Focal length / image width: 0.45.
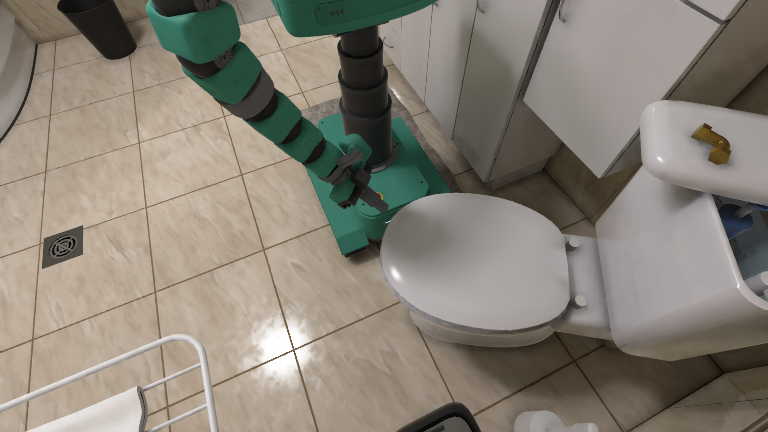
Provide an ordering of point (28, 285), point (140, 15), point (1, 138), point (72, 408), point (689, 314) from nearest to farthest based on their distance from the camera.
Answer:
point (689, 314) → point (72, 408) → point (28, 285) → point (1, 138) → point (140, 15)

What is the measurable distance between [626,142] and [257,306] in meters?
1.185

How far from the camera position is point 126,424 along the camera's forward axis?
0.486 metres

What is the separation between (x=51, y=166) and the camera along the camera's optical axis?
1625 mm

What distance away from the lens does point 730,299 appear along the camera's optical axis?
1.621ft

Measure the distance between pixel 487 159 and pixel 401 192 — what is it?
0.351 metres

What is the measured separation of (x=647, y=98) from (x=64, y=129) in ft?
7.684

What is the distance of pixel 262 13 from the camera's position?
2243 millimetres

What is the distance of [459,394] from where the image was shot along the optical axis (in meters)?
1.091

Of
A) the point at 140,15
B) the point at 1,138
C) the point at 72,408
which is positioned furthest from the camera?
the point at 140,15

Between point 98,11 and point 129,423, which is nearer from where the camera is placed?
point 129,423

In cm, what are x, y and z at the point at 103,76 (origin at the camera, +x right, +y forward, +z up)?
(-154.1, 195.8, 76.6)

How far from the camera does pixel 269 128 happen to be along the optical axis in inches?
24.85

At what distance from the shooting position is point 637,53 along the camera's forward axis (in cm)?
68.4

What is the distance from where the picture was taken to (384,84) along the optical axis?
100.3 centimetres

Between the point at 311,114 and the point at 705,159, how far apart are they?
152.5 cm

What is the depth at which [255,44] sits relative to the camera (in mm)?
2072

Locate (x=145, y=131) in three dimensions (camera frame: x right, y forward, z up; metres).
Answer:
(-1.154, 1.725, 0.409)

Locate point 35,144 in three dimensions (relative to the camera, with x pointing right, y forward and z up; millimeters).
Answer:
(-1663, 1701, 341)

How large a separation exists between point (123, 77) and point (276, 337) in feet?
5.732

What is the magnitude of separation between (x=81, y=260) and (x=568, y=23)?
1.781m

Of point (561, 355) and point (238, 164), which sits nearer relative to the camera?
point (561, 355)

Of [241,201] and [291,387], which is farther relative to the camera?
[241,201]
